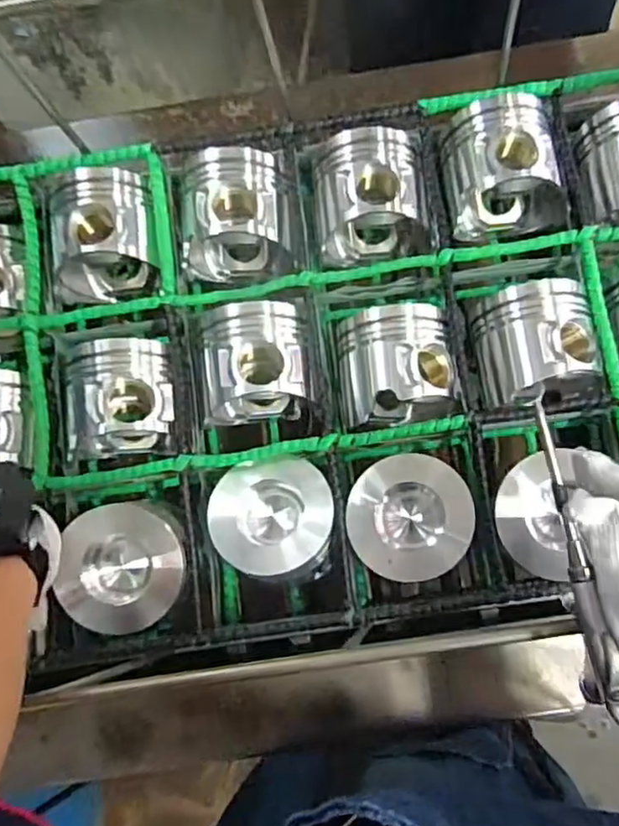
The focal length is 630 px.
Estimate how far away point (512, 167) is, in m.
0.575
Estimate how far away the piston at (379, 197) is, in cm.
62.7
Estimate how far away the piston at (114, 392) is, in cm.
59.5
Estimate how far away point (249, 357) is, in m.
0.559
